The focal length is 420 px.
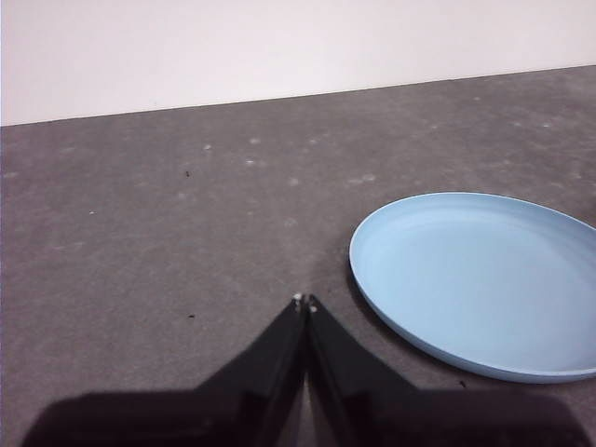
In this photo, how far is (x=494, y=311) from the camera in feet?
0.973

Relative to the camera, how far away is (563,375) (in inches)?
8.78

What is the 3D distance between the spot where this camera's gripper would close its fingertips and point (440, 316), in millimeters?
192

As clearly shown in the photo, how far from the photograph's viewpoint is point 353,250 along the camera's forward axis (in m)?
0.328

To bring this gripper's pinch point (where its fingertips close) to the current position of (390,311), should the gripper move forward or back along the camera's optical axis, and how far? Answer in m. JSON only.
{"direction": "forward", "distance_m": 0.165}

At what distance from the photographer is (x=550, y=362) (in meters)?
0.257

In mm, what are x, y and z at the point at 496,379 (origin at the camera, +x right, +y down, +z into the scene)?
(114, 92, 253)

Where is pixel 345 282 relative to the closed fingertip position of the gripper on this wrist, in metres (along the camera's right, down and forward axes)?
(0.032, 0.019, 0.201)

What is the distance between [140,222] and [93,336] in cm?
15.2

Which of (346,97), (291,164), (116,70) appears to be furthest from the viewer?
(346,97)

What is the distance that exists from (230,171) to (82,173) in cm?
18.1

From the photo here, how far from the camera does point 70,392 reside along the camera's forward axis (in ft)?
0.833

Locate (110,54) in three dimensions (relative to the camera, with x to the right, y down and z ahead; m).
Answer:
(-0.309, -0.270, 0.675)

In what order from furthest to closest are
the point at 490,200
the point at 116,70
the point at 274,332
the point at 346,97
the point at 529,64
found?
the point at 529,64 > the point at 346,97 > the point at 116,70 > the point at 490,200 > the point at 274,332

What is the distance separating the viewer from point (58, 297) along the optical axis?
0.326 metres

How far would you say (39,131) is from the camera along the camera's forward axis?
0.657m

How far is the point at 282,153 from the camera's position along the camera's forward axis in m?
0.560

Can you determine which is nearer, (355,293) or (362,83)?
(355,293)

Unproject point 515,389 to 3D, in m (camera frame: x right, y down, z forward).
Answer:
(0.122, 0.096, 0.246)

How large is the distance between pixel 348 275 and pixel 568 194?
10.67 inches

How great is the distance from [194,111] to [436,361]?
60.3 cm

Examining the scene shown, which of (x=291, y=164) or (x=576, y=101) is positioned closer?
(x=291, y=164)

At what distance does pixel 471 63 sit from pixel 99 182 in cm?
71.8

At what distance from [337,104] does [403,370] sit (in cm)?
55.8

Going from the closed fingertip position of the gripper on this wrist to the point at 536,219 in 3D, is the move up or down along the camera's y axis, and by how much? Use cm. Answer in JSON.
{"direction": "up", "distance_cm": 3.1}

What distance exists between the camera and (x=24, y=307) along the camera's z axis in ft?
1.041

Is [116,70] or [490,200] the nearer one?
[490,200]
